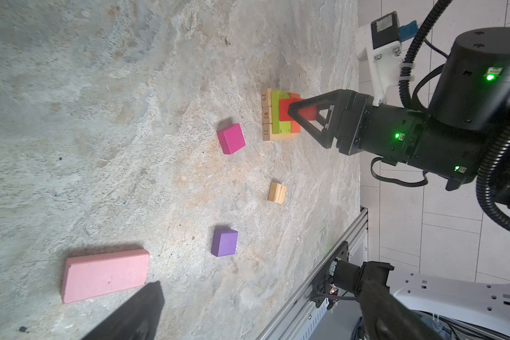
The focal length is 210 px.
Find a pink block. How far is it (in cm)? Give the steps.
Location: (99, 274)
Edge pixels: (102, 254), (108, 293)
Apparent span = sqrt((108 - 102)^2 + (293 - 254)^2) = 39 px
Physical span: about 3.3 cm
Distance = focal length * physical span / apparent span = 210 * 3.3 / 39 = 17.8 cm
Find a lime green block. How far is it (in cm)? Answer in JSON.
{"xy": [282, 127], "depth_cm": 33.1}
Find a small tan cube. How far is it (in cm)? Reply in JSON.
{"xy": [277, 193], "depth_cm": 35.8}
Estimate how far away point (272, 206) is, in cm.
37.2
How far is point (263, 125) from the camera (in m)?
0.340
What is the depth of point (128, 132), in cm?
20.1
